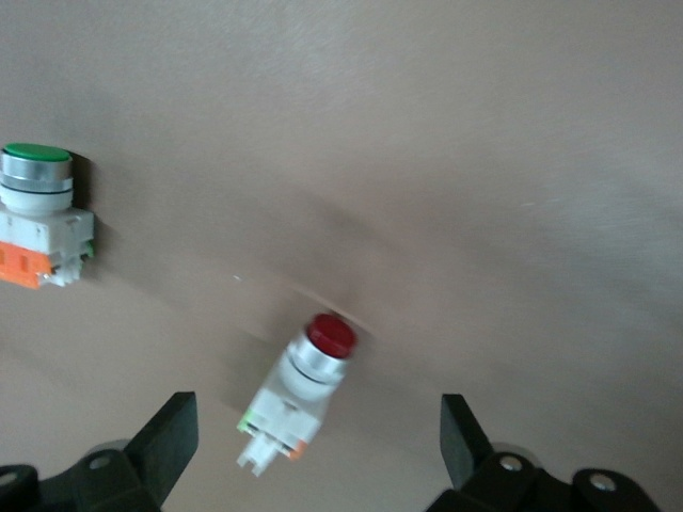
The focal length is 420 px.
Operator: To find the green cap at pixel (37, 153) in the image after spotting the red button at pixel (303, 384), should I look right or left?
Robot: Left
Operator: From the camera's view, to catch the red button at pixel (303, 384) before it topples sideways into the green cap at pixel (37, 153), put the support on its right or left side?
Robot: Left
